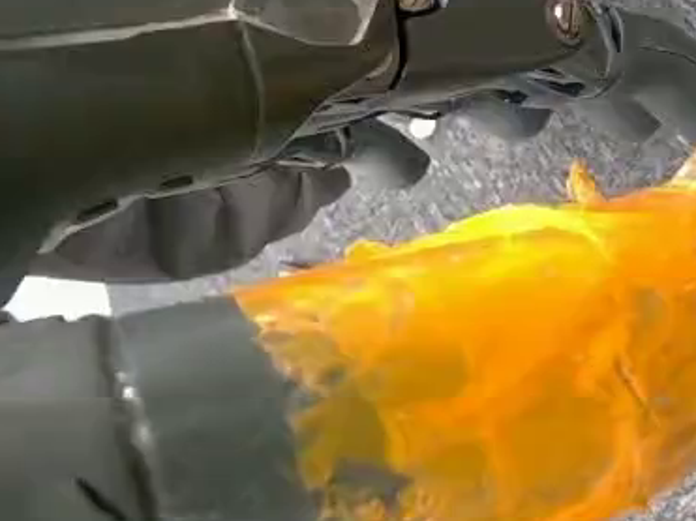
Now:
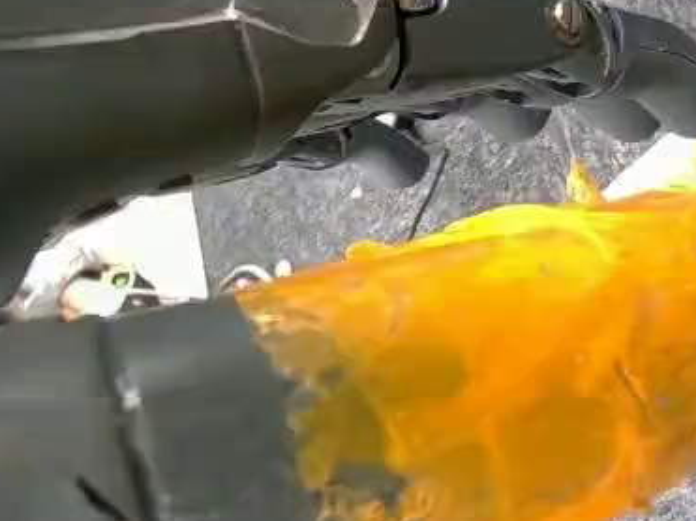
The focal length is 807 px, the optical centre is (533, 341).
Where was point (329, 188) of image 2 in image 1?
hidden
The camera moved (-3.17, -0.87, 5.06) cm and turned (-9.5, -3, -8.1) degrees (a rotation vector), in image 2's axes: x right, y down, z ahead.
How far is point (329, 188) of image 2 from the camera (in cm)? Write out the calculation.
Same point in image 1: hidden, so can't triangulate
Estimated depth ≈ 101.8 cm
